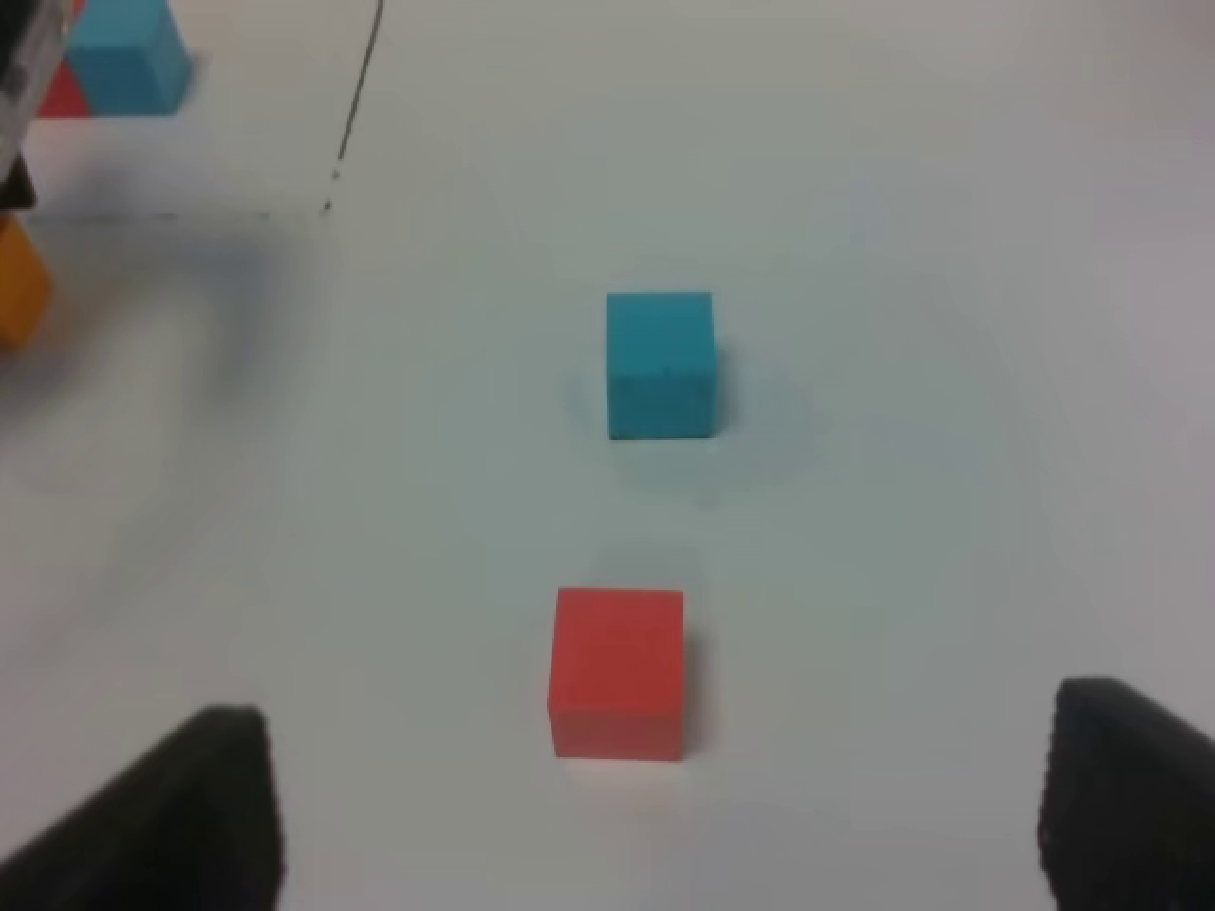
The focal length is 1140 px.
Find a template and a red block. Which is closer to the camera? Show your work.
Template: at (120, 54), depth ~ 51.5 cm
Red block: at (617, 669), depth ~ 32.5 cm
Compare the depths: 32.5 < 51.5
Answer: red block
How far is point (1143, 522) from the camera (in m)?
0.390
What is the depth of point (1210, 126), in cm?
52.2
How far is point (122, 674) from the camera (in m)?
0.364
